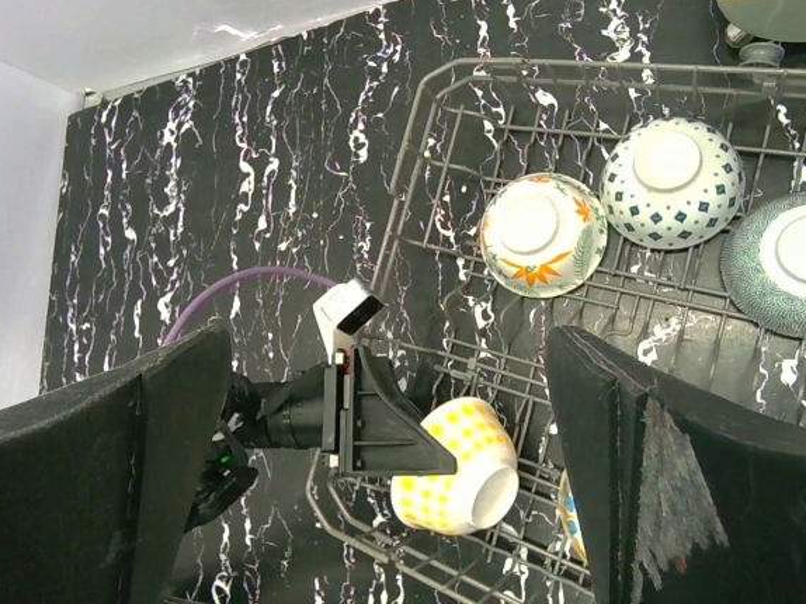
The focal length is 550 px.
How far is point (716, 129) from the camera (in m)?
0.488
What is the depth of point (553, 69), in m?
0.566
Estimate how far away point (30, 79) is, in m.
0.869
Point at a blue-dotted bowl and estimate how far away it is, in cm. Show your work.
Location: (674, 176)
Opposite edges: (623, 233), (721, 135)
Size in pixels = √((721 − 623)² + (233 − 135)²) = 139 px
Actual size ≈ 10.6 cm
Distance = focal length × actual size / size in pixels = 550 × 10.6 / 139 = 41.9 cm
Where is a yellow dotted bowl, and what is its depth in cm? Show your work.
Location: (465, 502)
Opposite edges: (432, 530), (494, 410)
Size in pixels = √((494 − 432)² + (530 − 410)²) = 135 px
Actual size ≈ 10.7 cm
Distance = focal length × actual size / size in pixels = 550 × 10.7 / 135 = 43.6 cm
